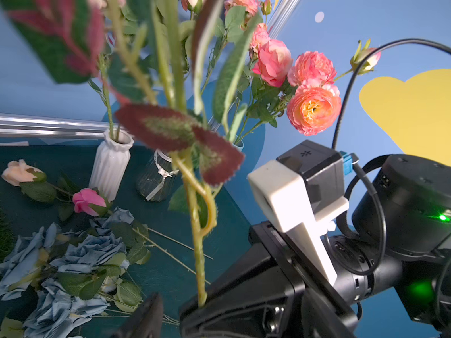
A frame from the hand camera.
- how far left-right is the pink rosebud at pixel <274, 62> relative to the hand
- 7.8 centimetres to the right
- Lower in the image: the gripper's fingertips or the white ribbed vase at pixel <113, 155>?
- the gripper's fingertips
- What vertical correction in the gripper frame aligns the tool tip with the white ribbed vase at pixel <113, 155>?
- 2.8 centimetres down
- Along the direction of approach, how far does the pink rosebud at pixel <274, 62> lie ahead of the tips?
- 34.2 centimetres
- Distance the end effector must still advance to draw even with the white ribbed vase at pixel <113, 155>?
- 27.6 centimetres
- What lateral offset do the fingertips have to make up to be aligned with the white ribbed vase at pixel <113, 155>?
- 22.0 centimetres to the left
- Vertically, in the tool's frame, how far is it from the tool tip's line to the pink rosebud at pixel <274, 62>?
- 11.6 centimetres up
